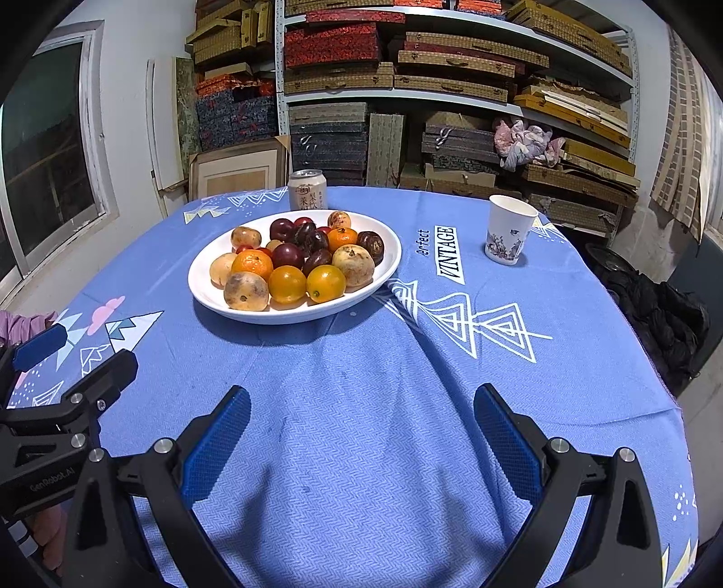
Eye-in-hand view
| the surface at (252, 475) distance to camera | 150 millimetres |
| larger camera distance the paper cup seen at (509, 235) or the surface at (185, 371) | the paper cup seen at (509, 235) |
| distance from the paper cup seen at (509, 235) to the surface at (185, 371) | 405 millimetres |
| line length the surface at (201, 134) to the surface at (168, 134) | 250 millimetres |
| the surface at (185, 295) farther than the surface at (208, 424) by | 226 millimetres |
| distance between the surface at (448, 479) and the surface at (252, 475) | 128 millimetres |
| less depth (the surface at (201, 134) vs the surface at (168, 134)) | the surface at (168, 134) |
